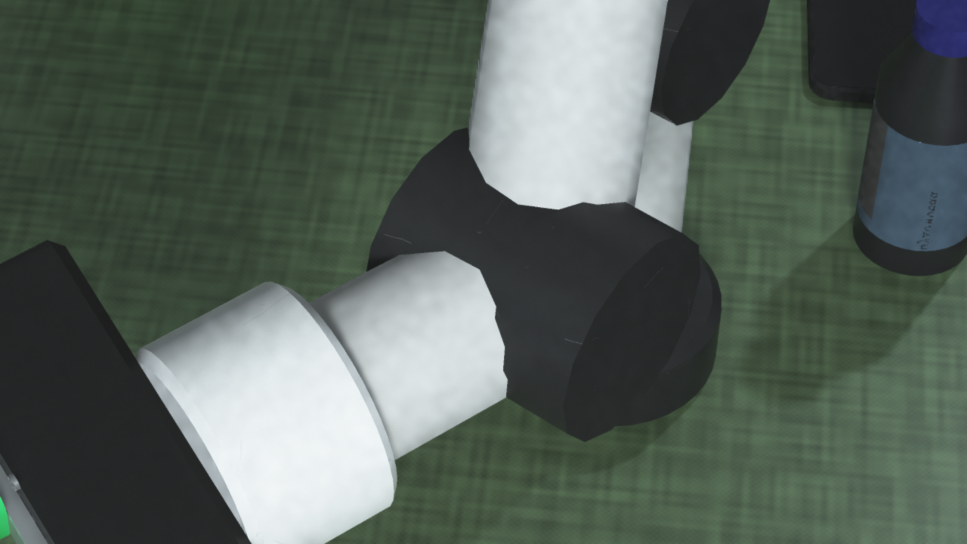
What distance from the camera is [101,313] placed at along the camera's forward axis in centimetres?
77.6

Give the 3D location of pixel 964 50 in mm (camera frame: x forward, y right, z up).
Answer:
(1062, 188, 87)

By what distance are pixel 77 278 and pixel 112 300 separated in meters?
0.34

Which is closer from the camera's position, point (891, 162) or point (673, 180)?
point (673, 180)

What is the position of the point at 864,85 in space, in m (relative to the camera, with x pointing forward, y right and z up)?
(1.209, 0.169, 0.083)

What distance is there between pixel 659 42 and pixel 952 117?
11.66 inches

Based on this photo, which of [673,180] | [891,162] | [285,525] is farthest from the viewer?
[891,162]

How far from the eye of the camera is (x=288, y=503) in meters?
0.75

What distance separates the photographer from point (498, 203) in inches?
31.09

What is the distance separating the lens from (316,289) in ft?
3.69

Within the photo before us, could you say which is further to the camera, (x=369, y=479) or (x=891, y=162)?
(x=891, y=162)

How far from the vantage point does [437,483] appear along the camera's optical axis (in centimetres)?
105.3

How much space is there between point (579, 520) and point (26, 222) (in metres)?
0.28

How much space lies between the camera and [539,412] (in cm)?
79.4

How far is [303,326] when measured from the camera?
0.76 meters

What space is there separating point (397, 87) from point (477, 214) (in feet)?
1.41

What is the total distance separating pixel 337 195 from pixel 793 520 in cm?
25.3

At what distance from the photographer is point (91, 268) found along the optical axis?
1.13m

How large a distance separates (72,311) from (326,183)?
1.322 feet

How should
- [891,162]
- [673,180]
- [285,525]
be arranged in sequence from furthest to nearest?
[891,162], [673,180], [285,525]

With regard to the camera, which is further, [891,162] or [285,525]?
[891,162]

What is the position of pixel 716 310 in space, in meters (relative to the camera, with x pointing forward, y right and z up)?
(1.076, 0.092, -0.015)

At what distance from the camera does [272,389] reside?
2.465 feet
